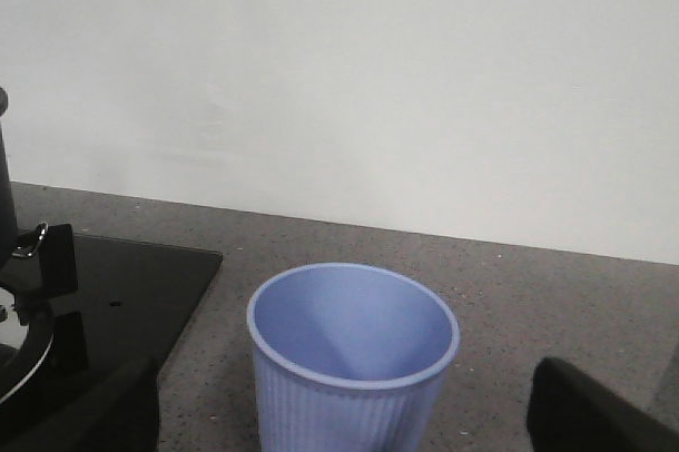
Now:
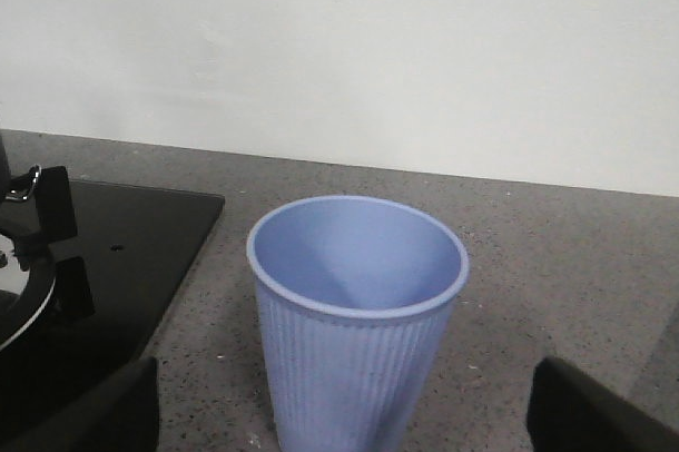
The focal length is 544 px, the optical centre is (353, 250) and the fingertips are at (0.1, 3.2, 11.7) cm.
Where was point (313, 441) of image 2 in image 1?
out of view
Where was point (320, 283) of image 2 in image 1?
[315, 351]
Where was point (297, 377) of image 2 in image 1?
[291, 445]
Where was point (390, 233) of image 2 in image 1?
[383, 301]
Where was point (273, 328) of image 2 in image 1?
[269, 395]
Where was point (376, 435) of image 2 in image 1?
out of view
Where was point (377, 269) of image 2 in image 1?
[371, 338]
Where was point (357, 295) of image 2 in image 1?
[351, 364]
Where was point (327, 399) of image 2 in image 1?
out of view
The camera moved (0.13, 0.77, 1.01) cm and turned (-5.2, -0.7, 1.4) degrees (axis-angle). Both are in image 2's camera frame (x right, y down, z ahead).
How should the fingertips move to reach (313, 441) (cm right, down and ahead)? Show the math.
Match in image 1: out of view, so can't triangulate
Depth ≈ 21.9 cm
Right of the camera = (x − centre x) × depth / focal length = (313 − 353) × 21.9 / 544 = -1.6 cm
Down from the camera = (y − centre y) × depth / focal length = (441 − 250) × 21.9 / 544 = 7.7 cm
Offset = (right, down, depth) − fingertips = (-1.6, 7.7, 21.9) − (0.1, 3.2, 11.7) = (-1.7, 4.5, 10.2) cm
Would the fingertips close on that exact spot? no
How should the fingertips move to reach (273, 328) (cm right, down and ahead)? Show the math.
Match in image 1: (269, 395)
Lens distortion: small
Corrected for the turn = (269, 395) rotated by (5.2, 0.7, -1.4) degrees = (280, 345)
Shift in y = 345 − 328 = 17 px
Pixels from centre = 345 − 250 = 95 px
Depth = (focal length × move down − pixels from centre × move ahead) / shift = (544 × 0.77 − 95 × 1.01) / 17 = (418.88 − 95.95) / 17 = 322.93 / 17 = 19.0 cm
Right of the camera = (x − centre x) × depth / focal length = (273 − 353) × 19.0 / 544 = -2.8 cm
Down from the camera = (y − centre y) × depth / focal length = (328 − 250) × 19.0 / 544 = 2.7 cm
Offset = (right, down, depth) − fingertips = (-2.8, 2.7, 19.0) − (0.1, 3.2, 11.7) = (-2.9, -0.5, 7.3) cm
Would the fingertips close on that exact spot? no
